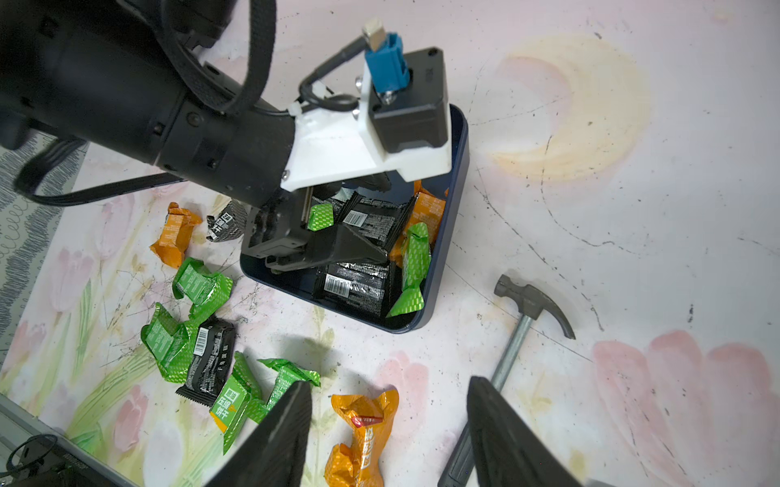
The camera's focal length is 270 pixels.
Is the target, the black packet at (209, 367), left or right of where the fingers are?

Left.

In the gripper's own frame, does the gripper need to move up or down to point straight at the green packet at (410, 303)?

Down.

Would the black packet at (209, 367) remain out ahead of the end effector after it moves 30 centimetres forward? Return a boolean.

False

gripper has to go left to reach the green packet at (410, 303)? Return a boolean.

False

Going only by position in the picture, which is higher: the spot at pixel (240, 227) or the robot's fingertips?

The spot at pixel (240, 227).

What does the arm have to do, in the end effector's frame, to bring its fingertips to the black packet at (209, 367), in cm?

Left 19.2 centimetres, down 16.0 centimetres and forward 14.2 centimetres.

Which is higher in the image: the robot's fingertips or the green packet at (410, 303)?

The green packet at (410, 303).

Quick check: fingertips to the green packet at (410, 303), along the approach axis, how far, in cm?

9.9 centimetres.

